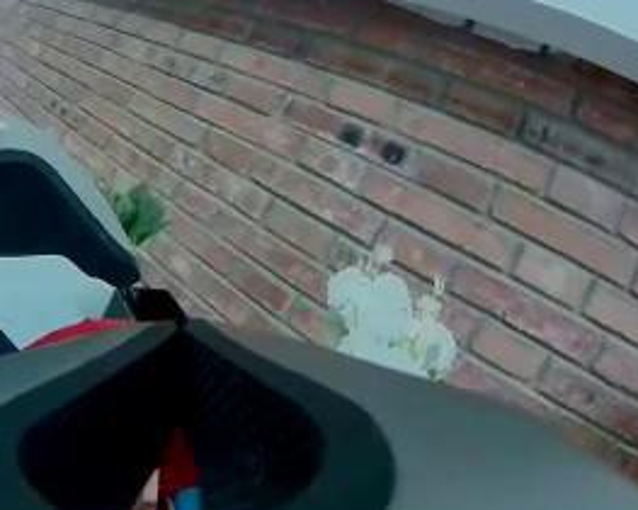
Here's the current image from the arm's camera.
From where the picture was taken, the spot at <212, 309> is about 0.693 metres away.
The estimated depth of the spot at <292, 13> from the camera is 0.609 metres.
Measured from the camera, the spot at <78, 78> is 0.776 metres away.
